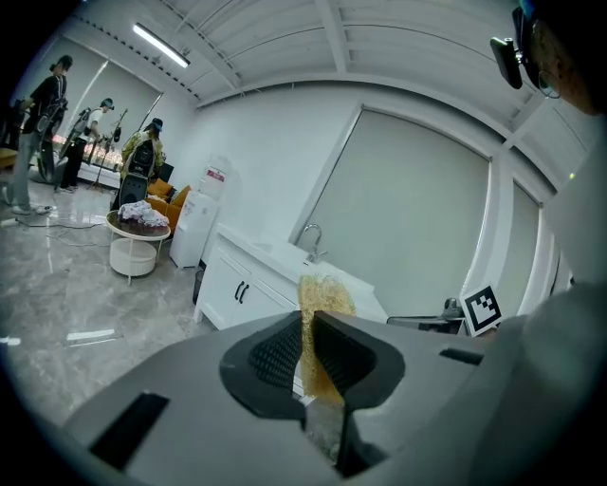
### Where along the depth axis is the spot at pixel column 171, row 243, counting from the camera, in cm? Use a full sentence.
The image puts the spot at pixel column 171, row 243 at a depth of 149.5 centimetres.

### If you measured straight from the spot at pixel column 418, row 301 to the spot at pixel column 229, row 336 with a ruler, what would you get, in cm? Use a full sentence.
The distance of the spot at pixel column 418, row 301 from the spot at pixel column 229, row 336 is about 134.0 centimetres.

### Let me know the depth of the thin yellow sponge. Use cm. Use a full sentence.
In this image, the depth of the thin yellow sponge is roughly 11.9 centimetres.

